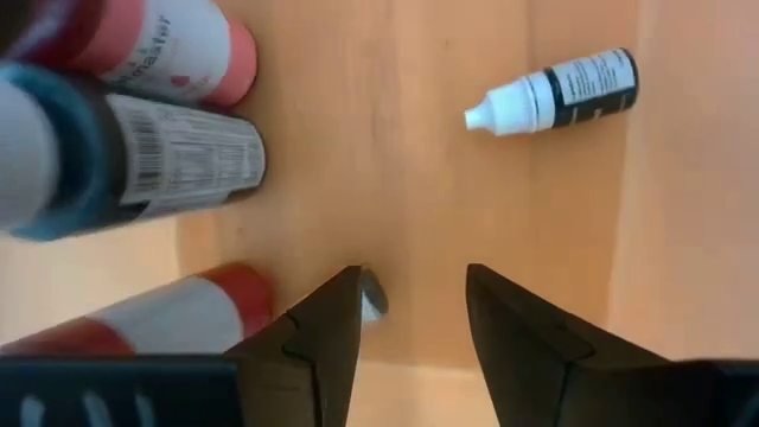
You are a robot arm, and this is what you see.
Which direction, right or left, in the camera's frame, would you tell someone to slide the red-labelled bottle near x=164, y=48 so it sits level with the gripper side to side? -> Right.
Gust hitting the red-labelled bottle near x=164, y=48 on its centre-facing side: would it move right or left in the photo? -> Left.
If the camera were level and pointing due north, would the white-capped bottle near x=584, y=89 be toward the east or west? -> East.
